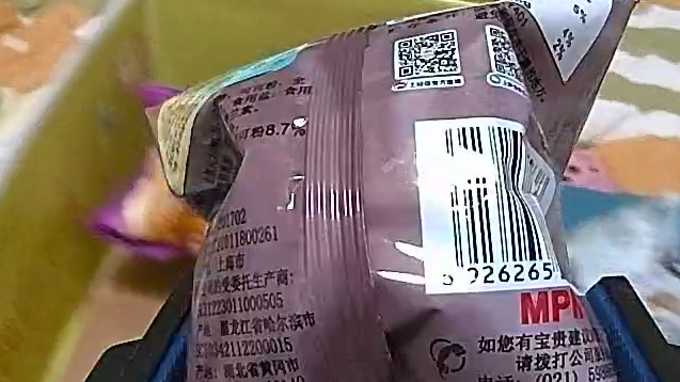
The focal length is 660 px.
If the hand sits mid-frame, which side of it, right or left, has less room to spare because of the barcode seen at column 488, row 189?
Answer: Right.
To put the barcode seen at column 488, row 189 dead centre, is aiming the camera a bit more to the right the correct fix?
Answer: Yes.
